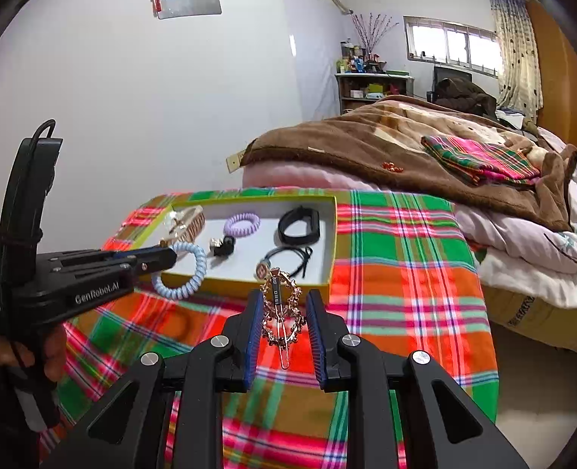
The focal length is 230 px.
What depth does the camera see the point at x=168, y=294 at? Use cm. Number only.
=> 17.1
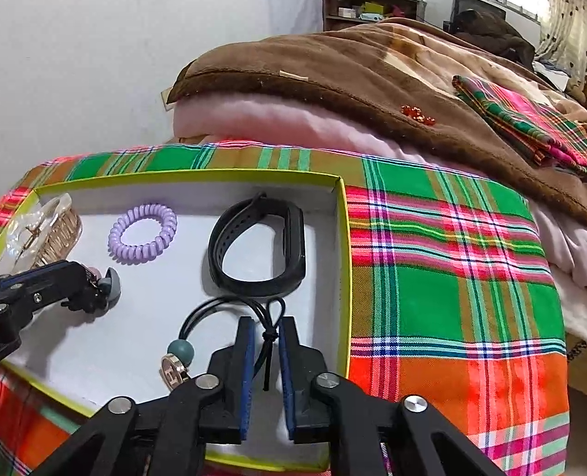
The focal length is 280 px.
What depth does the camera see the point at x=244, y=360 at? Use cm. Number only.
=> 8.6
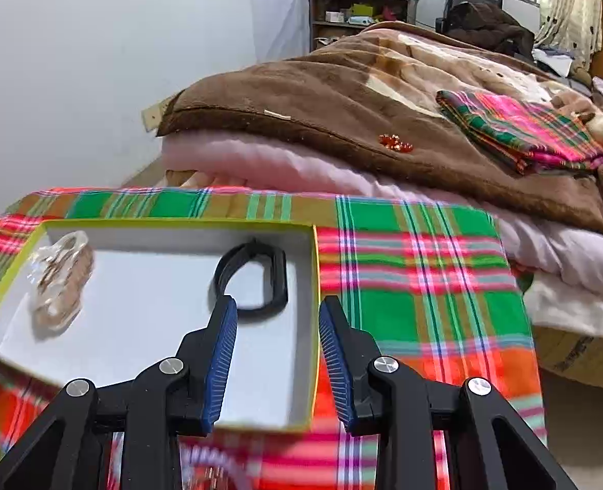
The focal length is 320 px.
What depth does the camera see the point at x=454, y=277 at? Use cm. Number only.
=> 24.6
